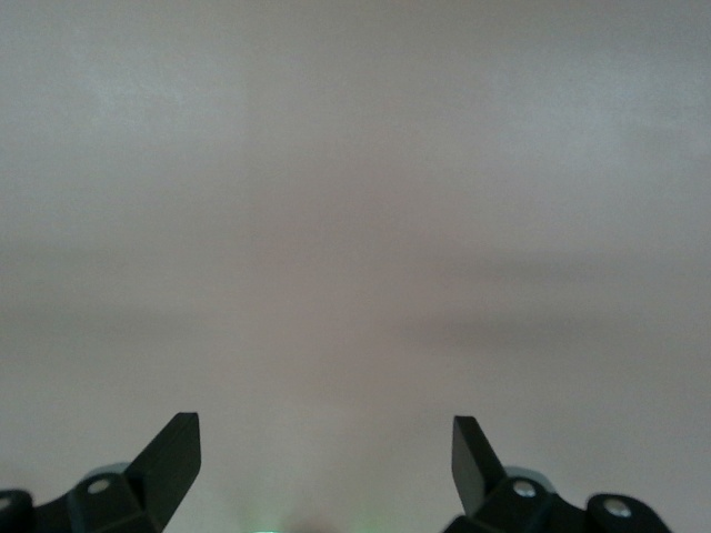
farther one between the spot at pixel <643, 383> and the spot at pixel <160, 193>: The spot at pixel <643, 383>
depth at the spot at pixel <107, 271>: 0.555 m
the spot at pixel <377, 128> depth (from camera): 0.521 m
